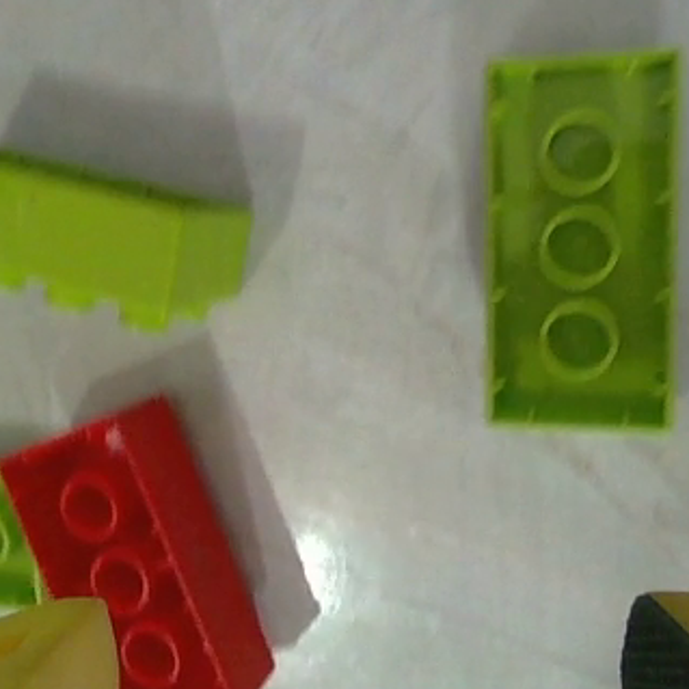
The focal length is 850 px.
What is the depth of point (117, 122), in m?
0.18
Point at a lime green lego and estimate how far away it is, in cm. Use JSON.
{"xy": [579, 126], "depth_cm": 14.4}
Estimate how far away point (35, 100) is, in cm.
18.3
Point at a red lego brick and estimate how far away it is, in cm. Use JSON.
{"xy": [115, 508], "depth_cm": 16.6}
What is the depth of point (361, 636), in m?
0.18
